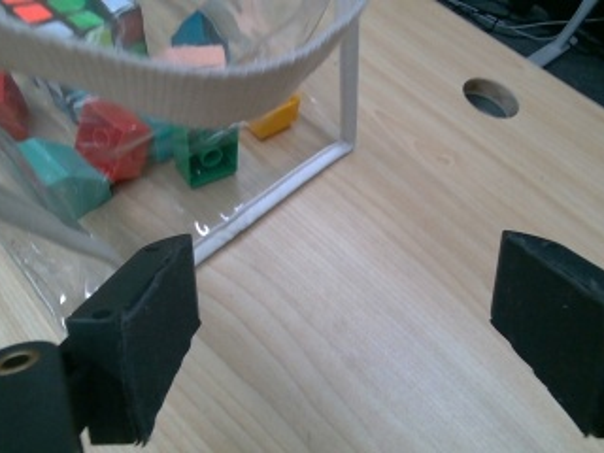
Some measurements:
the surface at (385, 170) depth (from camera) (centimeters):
27.5
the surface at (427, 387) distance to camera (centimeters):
20.1
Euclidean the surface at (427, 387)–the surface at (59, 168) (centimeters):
20.9
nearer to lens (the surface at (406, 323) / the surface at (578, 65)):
surface at (406, 323)
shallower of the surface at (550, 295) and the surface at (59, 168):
surface at (550, 295)
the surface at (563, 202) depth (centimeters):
28.7
